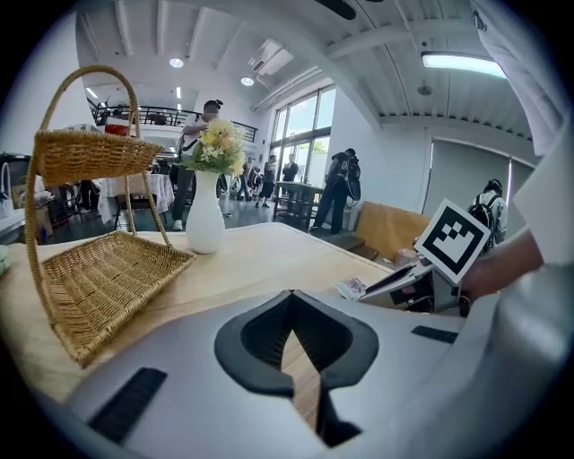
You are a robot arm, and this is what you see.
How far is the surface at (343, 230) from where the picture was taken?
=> 2.826 meters.
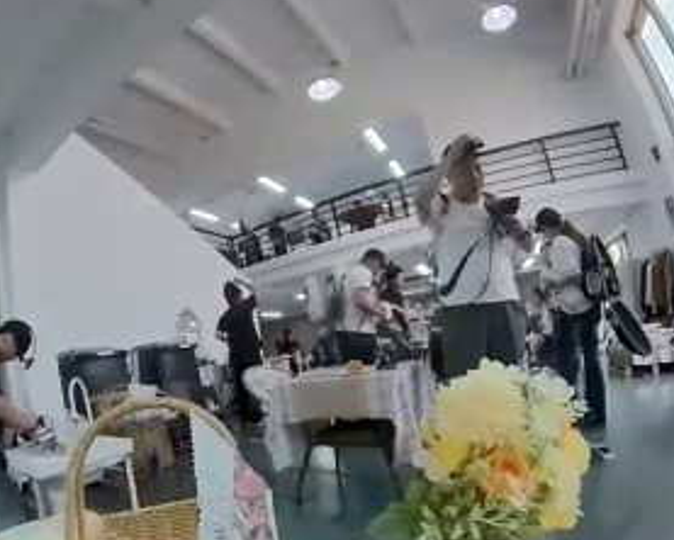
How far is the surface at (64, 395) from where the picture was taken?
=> 1.762 meters.
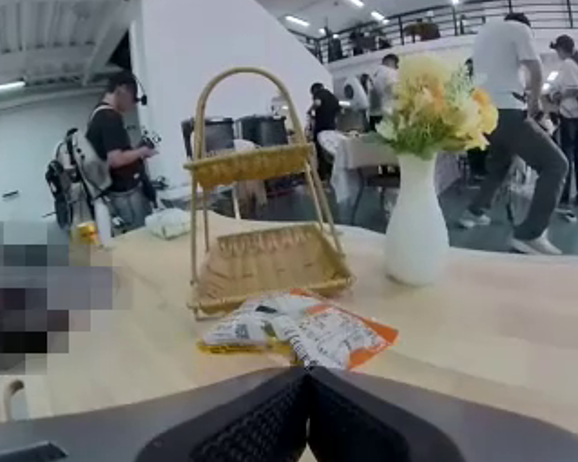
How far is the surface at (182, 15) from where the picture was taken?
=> 2.177 meters.
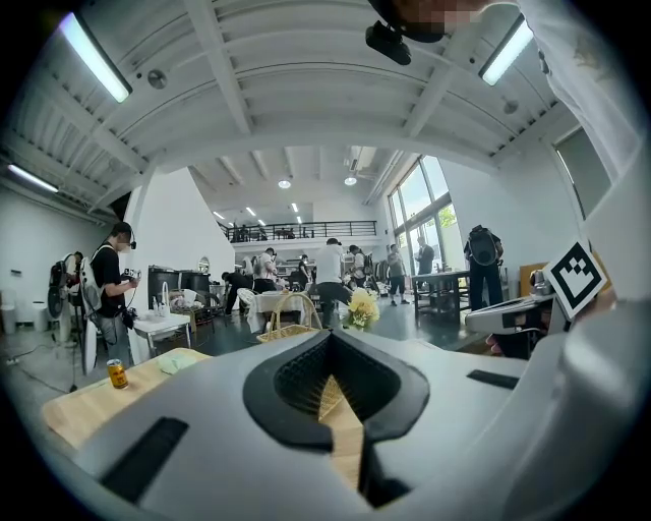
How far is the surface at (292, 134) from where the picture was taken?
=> 1.338 meters.
